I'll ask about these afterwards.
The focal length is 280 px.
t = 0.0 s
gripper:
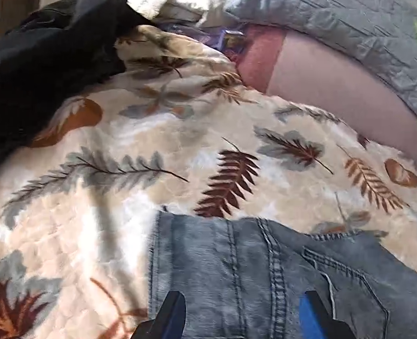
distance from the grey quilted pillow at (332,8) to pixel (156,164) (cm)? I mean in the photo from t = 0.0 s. 57.2 centimeters.
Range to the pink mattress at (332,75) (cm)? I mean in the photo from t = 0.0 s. 63.4 centimeters.
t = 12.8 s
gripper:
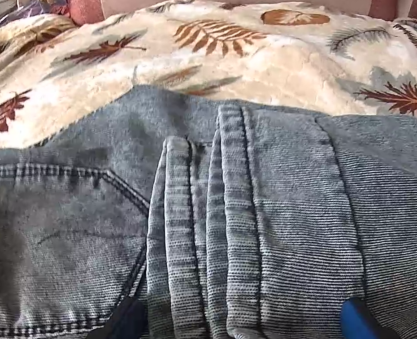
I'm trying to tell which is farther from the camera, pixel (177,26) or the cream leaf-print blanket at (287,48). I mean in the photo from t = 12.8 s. Pixel (177,26).
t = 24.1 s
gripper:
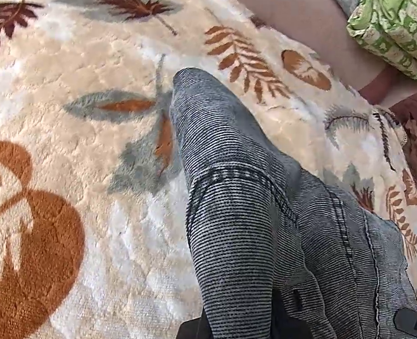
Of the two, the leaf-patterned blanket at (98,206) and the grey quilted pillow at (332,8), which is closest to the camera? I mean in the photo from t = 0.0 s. The leaf-patterned blanket.
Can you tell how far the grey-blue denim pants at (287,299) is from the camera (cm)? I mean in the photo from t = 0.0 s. 20.4 centimeters.
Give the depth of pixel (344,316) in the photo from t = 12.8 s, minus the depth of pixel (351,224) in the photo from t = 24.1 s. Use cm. -8.1 centimeters.
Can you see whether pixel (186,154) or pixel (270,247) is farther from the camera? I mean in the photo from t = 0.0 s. Pixel (186,154).
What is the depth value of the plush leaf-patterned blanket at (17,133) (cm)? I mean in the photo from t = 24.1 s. 14.1 centimeters.
